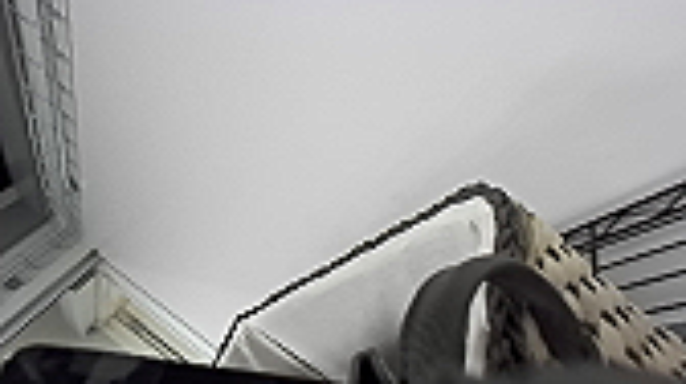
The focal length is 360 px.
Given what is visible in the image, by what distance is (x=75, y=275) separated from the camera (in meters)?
1.293

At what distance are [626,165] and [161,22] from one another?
59.9 cm

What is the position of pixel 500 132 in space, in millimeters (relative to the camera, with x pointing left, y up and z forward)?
(-180, 67, 384)

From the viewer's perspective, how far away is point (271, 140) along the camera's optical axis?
56.0 centimetres

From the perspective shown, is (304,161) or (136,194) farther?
(136,194)

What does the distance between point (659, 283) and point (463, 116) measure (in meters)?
0.291

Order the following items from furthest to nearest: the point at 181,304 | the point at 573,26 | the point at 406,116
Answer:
the point at 181,304 > the point at 406,116 > the point at 573,26

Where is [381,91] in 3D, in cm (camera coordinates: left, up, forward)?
(-5.7, 12.2, 41.9)

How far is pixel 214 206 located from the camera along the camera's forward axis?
2.502 feet

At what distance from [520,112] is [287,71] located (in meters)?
0.280

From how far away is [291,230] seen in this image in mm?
698

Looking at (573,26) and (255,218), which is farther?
(255,218)

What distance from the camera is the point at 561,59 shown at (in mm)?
317

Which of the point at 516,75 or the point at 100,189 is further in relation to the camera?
the point at 100,189

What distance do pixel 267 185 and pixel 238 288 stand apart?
47.6 cm

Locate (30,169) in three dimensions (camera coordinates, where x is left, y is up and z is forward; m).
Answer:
(0.880, 0.075, 1.029)

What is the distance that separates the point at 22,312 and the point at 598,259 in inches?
61.13

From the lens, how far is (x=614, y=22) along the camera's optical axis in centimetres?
28.5

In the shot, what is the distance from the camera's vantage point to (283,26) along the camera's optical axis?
1.397 feet

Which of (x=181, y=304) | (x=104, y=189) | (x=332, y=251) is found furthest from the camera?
(x=181, y=304)

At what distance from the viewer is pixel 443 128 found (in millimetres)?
413

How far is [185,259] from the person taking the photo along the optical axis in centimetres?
102.2

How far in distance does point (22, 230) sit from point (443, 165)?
1464 mm
